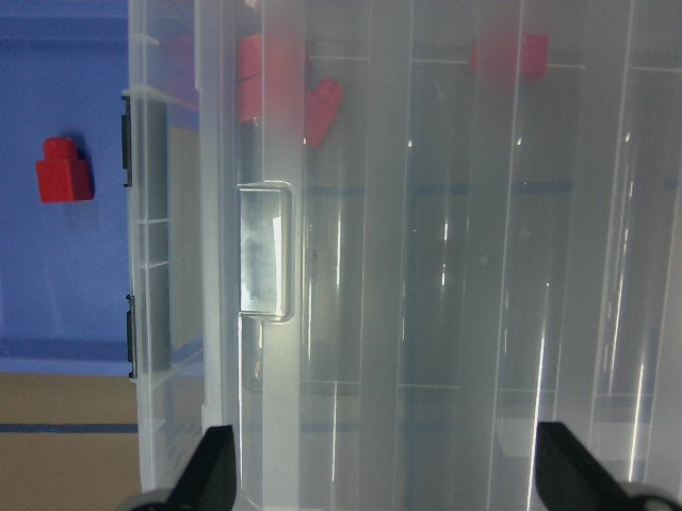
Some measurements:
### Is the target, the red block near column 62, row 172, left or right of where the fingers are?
left

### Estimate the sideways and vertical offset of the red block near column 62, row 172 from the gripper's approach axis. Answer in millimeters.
The gripper should go 261 mm left and 100 mm up.

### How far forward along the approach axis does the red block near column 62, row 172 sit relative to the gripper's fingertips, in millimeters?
Roughly 283 mm ahead of the tips.

